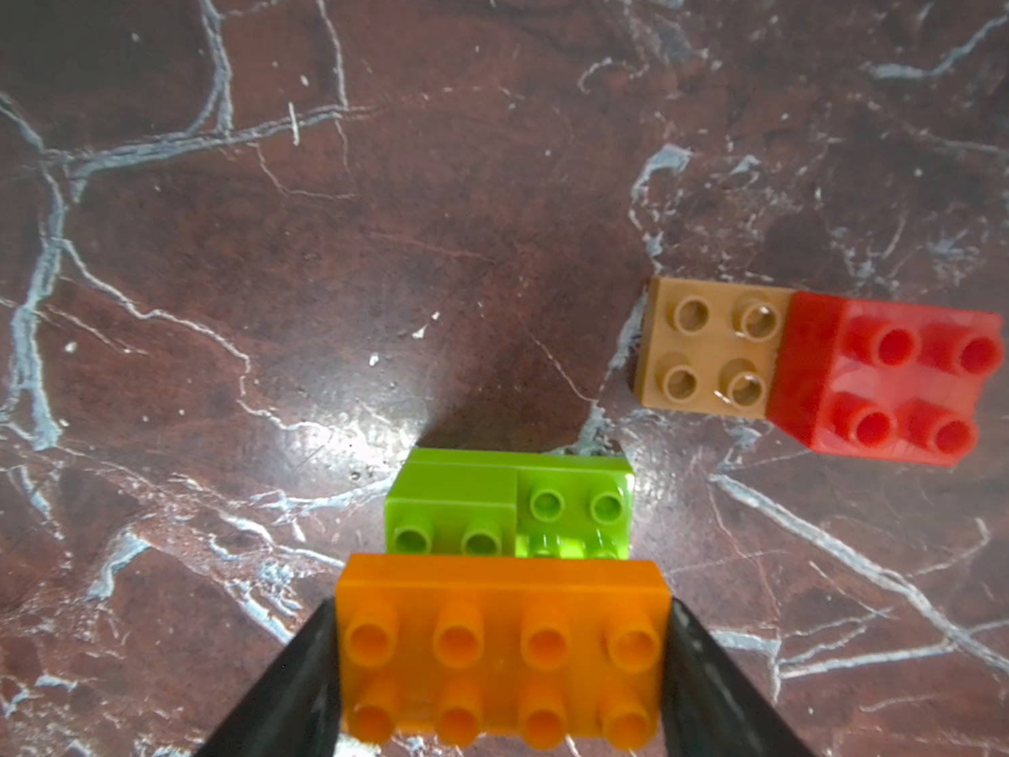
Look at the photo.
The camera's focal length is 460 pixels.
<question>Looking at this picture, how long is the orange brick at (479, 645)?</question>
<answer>Roughly 58 millimeters</answer>
